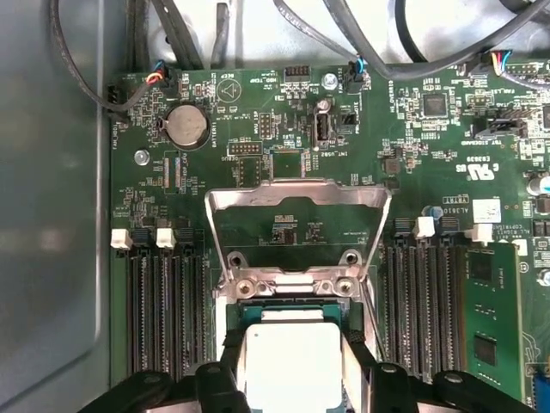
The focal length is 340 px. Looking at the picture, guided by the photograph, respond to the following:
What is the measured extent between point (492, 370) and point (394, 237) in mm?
66

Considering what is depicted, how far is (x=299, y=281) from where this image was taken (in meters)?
0.156

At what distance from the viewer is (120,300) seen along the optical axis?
0.539 feet

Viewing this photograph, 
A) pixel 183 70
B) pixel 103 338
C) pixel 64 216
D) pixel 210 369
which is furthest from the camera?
pixel 183 70

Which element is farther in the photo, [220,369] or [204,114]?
[204,114]

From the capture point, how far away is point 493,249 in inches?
5.44

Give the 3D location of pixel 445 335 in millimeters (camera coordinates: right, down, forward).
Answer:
(81, 59, 158)

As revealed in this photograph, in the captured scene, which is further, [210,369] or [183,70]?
[183,70]

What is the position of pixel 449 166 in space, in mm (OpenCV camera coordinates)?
(86, -21, 166)

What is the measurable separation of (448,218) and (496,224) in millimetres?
29

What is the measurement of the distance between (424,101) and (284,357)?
0.140 m

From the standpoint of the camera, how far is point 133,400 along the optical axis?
9.1 cm

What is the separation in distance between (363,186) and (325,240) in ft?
0.106

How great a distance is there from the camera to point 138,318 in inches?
6.43

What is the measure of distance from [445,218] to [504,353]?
59 millimetres

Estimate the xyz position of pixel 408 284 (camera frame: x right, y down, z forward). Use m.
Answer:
(0.064, 0.035, 0.160)

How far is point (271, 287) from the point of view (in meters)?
0.156

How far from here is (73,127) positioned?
145 millimetres

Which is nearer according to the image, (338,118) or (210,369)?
(210,369)

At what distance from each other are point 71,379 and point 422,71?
8.09 inches

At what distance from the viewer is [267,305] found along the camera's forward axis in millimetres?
156

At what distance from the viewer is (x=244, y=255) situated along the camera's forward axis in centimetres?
16.6

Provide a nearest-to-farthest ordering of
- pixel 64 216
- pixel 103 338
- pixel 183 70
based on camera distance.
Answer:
pixel 64 216 < pixel 103 338 < pixel 183 70
